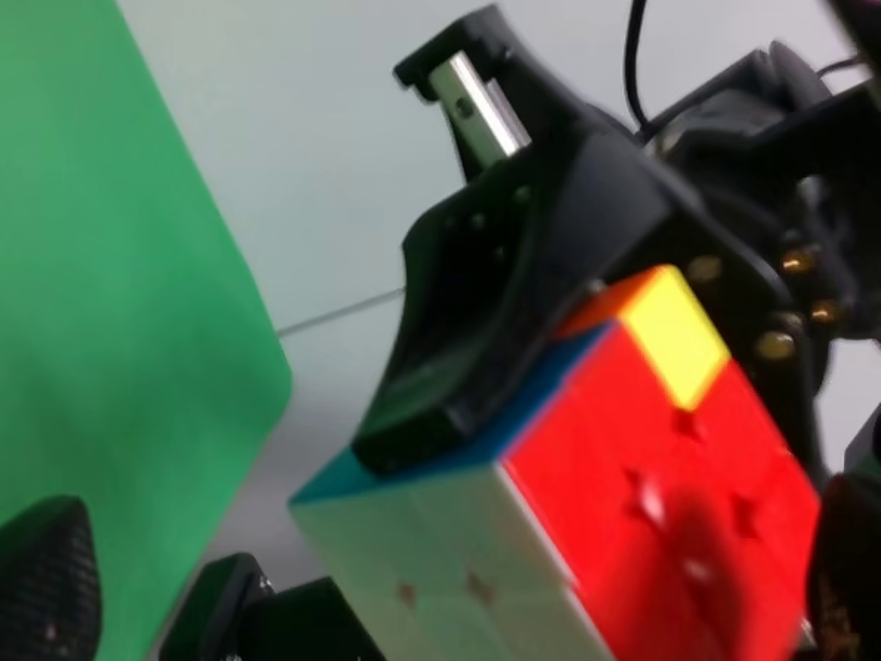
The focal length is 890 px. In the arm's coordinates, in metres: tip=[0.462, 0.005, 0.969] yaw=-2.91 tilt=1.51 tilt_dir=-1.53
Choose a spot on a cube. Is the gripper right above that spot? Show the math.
Cube: pixel (630, 488)
Going straight down, the gripper lands at: (440, 549)
Offset right in the picture ≈ 0.009 m
Offset up in the picture ≈ 0.012 m
Picture right, in the arm's axes = (cos(yaw), sin(yaw)) = (cos(-2.91), sin(-2.91)) = (-0.973, -0.230)
Picture up, in the arm's axes = (-sin(yaw), cos(yaw)) = (0.230, -0.973)
Move = offset right × picture right + offset up × picture up = 0.009 × (-0.973, -0.230) + 0.012 × (0.230, -0.973) = (-0.006, -0.014) m
New position = tip + move = (0.462, 0.005) + (-0.006, -0.014) = (0.456, -0.009) m
Distance to move = √((-0.006)² + (-0.014)²) = 0.015 m
Lined up (within 0.02 m)? 0.015 < 0.02, so yes
